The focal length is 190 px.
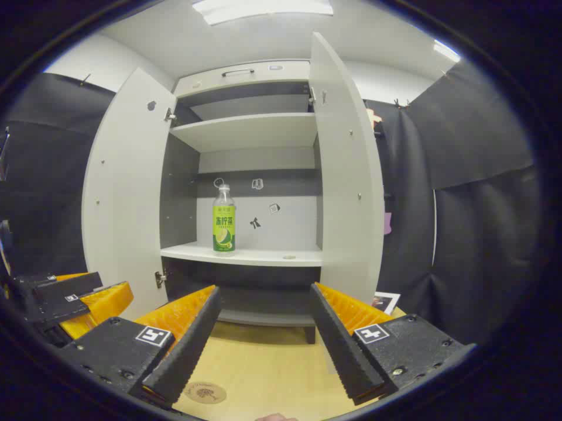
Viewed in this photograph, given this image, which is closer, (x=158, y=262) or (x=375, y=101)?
(x=158, y=262)

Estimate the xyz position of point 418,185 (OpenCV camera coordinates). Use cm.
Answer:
(81.8, -17.2, 87.8)

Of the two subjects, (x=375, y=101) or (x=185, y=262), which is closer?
(x=185, y=262)

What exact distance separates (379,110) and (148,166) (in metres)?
1.315

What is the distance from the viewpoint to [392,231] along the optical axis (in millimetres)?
896

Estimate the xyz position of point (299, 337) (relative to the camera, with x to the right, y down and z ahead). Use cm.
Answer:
(7.4, 45.8, 46.9)

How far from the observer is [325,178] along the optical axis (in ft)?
1.379

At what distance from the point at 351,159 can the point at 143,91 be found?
534 millimetres

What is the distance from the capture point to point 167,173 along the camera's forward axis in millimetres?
504

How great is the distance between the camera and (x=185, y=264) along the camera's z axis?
0.621 metres

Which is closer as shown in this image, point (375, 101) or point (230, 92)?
point (230, 92)

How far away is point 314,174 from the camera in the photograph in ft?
2.368

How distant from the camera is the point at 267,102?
0.599 metres

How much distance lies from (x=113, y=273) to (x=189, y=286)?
1.329 feet

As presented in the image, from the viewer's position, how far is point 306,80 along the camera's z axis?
46.0 centimetres

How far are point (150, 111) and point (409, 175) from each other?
1.229 metres

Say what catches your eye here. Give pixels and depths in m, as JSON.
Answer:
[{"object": "bottle", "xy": [223, 219], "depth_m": 0.477}]

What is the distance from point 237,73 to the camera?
0.459 meters
